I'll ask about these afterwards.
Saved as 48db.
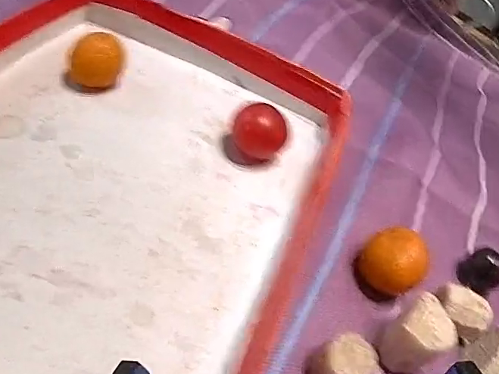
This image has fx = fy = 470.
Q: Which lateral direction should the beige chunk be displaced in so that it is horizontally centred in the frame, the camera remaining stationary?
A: left
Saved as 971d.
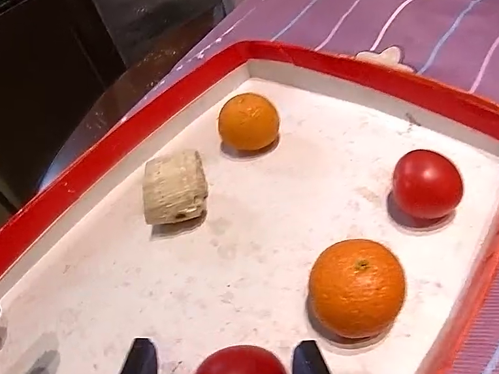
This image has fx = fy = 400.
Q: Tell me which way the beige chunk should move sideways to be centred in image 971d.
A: right
